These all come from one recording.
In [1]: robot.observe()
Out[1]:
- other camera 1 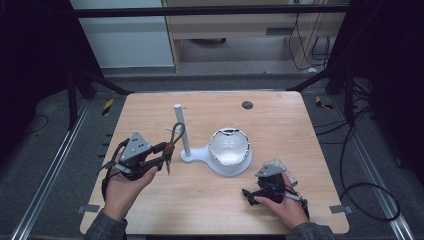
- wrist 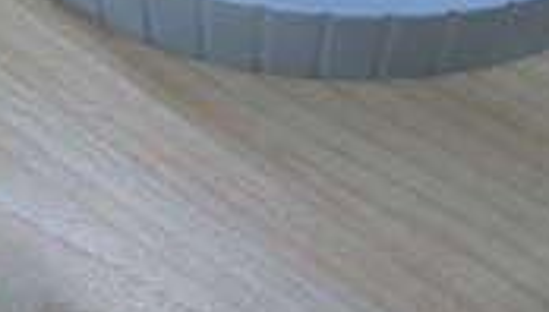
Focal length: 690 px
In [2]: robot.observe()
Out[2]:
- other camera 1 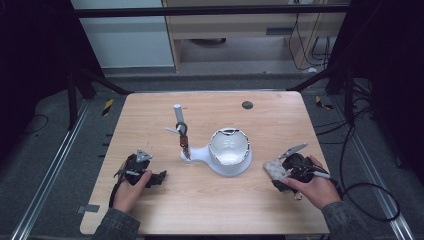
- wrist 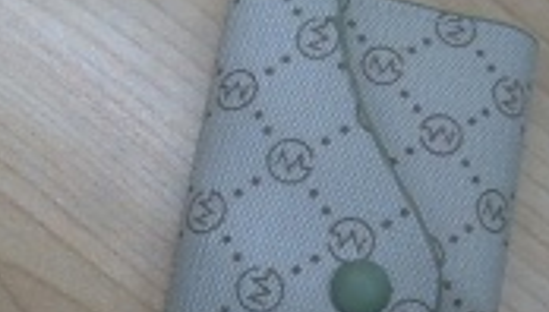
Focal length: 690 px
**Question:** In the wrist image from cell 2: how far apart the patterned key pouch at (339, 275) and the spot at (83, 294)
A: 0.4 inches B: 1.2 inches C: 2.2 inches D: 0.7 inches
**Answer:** C

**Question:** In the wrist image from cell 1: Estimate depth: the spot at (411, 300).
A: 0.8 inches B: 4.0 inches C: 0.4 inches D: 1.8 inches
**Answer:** B

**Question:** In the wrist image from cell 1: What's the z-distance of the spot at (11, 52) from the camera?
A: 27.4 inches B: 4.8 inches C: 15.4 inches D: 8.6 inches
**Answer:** B

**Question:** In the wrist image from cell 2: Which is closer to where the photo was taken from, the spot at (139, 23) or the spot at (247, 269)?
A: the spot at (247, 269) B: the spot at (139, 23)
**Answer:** A

